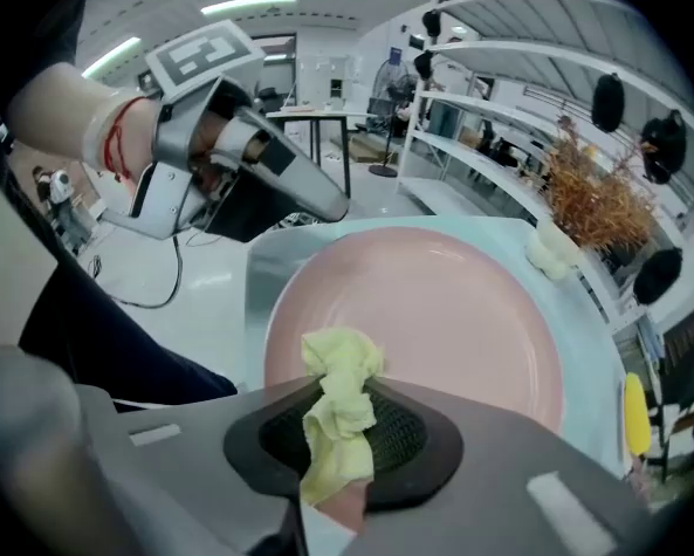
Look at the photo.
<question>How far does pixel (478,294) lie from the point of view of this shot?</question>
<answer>about 16.0cm</answer>
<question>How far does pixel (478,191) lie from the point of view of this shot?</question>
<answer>about 147.7cm</answer>
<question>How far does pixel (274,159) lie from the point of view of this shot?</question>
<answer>about 9.2cm</answer>
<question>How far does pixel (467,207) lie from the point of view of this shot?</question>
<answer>about 139.6cm</answer>
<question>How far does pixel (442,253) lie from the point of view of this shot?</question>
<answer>about 17.6cm</answer>
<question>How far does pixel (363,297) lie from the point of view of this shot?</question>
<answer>about 15.1cm</answer>
